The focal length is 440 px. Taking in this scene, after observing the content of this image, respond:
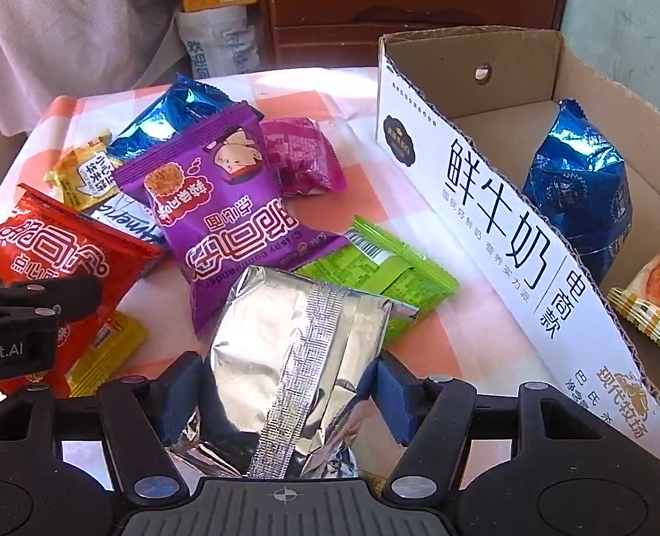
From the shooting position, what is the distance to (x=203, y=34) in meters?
0.67

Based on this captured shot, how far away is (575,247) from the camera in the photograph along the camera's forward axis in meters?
0.19

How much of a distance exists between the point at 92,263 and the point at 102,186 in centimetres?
12.9

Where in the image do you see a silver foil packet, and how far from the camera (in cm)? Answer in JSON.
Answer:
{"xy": [292, 353], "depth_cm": 13.0}

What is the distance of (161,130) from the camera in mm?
269

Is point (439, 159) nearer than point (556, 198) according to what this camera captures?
No

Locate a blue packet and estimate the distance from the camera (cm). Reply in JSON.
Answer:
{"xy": [581, 188], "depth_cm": 16.7}

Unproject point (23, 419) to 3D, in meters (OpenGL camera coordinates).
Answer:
(-0.060, -0.031, -0.069)

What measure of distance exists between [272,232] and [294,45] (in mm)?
469

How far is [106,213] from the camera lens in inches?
10.00

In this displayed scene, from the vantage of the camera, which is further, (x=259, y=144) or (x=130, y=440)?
(x=259, y=144)

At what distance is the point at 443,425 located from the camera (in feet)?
0.25

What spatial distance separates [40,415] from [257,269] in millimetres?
88

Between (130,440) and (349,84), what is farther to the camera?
(349,84)

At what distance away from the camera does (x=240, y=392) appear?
4.96 inches

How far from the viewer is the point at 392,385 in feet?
0.37

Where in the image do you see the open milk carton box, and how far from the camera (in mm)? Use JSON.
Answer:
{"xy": [492, 200], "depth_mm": 208}

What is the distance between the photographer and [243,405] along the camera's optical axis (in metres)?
0.12

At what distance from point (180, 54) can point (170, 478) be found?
840 mm

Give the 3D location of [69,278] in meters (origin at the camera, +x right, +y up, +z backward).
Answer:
(-0.104, -0.005, -0.155)

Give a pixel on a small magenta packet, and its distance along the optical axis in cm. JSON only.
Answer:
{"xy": [304, 151], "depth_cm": 26.4}
